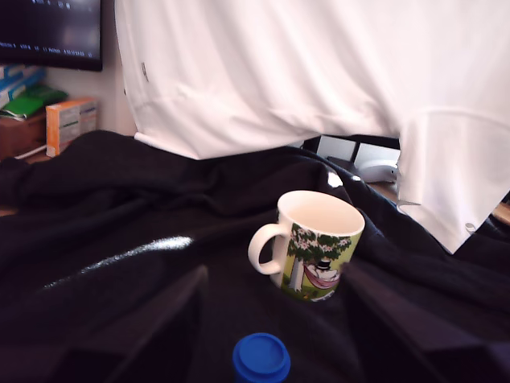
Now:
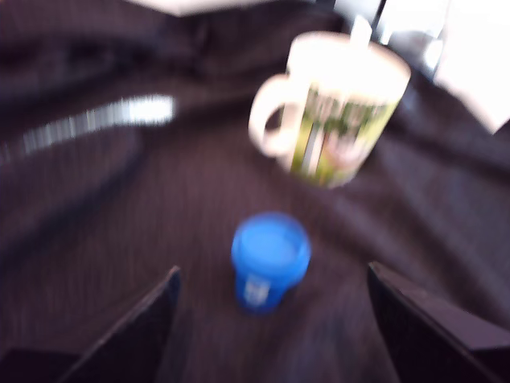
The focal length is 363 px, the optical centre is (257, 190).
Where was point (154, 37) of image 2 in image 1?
[176, 183]
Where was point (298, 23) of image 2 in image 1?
[287, 168]
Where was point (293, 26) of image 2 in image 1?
[282, 173]
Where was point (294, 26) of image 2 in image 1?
[283, 173]
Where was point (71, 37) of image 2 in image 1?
[115, 186]
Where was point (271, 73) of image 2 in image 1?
[266, 209]
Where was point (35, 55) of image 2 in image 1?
[88, 201]
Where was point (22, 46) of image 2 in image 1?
[79, 194]
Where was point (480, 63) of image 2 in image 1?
[434, 198]
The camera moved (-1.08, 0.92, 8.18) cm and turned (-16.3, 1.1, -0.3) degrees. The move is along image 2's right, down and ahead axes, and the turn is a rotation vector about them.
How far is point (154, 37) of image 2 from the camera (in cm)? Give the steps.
Same point in image 1: (176, 183)
Lens distortion: small
Without the rotation = (176, 183) rotated by (16.3, -1.1, 0.3) degrees = (165, 75)
Disparity in y = 75 - 37 = 38 px
Pixels from centre = 75 - 190 = -115 px
Depth = (focal length * move down - pixels from centre * move ahead) / disparity = (363 * 0.92 - (-115) * 8.18) / 38 = (333.96 - (-940.7)) / 38 = 1274.66 / 38 = 33.5 cm
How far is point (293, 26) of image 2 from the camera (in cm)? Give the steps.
Same point in image 1: (282, 173)
Lens distortion: small
Without the rotation = (282, 173) rotated by (16.3, -1.1, 0.3) degrees = (277, 65)
Disparity in y = 65 - 26 = 39 px
Pixels from centre = 65 - 190 = -125 px
Depth = (focal length * move down - pixels from centre * move ahead) / disparity = (363 * 0.92 - (-125) * 8.18) / 39 = (333.96 - (-1022.5)) / 39 = 1356.46 / 39 = 34.8 cm
